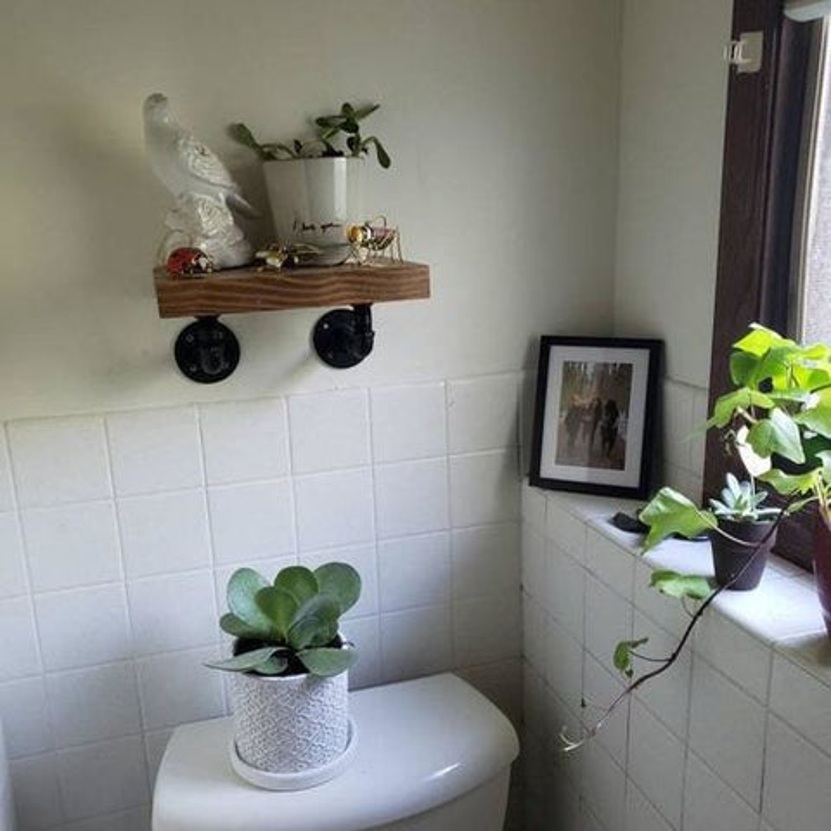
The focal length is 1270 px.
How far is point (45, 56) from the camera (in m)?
1.395
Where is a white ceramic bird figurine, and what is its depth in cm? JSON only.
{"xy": [194, 189], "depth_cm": 137.1}
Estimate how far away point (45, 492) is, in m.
1.487
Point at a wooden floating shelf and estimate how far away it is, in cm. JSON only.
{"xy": [288, 288], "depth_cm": 136.1}
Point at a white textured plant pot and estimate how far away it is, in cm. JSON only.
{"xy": [289, 721], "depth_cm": 141.3}
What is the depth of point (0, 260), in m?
1.421
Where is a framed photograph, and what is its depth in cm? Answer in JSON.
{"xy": [596, 414], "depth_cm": 159.7}
